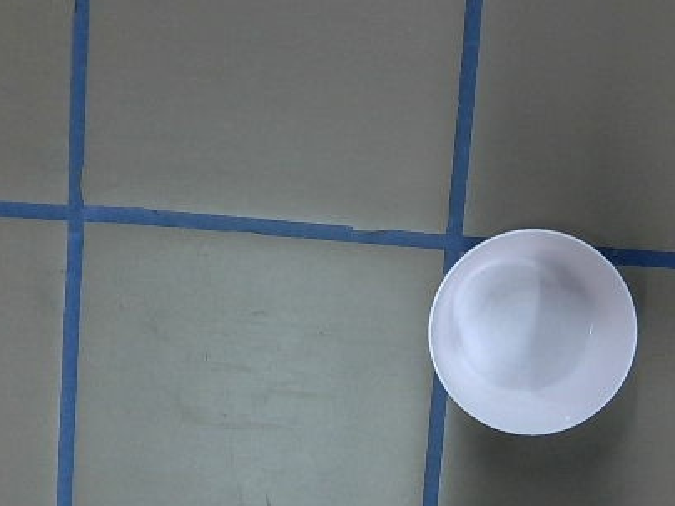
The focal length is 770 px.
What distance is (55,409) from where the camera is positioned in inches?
20.47

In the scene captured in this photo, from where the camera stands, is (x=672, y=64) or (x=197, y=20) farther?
(x=197, y=20)

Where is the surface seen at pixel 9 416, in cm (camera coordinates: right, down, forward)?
(-21.4, 10.8, 52.4)

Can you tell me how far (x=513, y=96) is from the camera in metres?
0.47

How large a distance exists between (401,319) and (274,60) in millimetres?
178

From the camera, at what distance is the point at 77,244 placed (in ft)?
1.69

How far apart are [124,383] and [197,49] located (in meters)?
0.22

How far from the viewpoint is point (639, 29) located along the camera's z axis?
46.4 cm

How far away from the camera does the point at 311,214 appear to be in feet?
1.62

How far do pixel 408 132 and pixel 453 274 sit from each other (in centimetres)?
9.9

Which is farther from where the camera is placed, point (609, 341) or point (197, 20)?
point (197, 20)

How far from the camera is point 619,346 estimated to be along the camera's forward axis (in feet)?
1.43

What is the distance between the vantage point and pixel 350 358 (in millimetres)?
494

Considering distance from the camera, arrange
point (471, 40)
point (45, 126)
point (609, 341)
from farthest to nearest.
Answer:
point (45, 126)
point (471, 40)
point (609, 341)

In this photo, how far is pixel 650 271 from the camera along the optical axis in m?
0.47

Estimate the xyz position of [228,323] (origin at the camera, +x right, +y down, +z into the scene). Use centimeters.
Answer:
(-6.9, 4.5, 50.3)

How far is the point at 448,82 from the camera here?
1.574 feet

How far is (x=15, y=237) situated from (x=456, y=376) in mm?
294

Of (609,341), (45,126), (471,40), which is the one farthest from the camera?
(45,126)

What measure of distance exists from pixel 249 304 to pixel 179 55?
0.16 metres

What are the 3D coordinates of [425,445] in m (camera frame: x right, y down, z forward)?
(0.056, 0.124, 0.489)

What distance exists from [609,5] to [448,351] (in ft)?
0.76
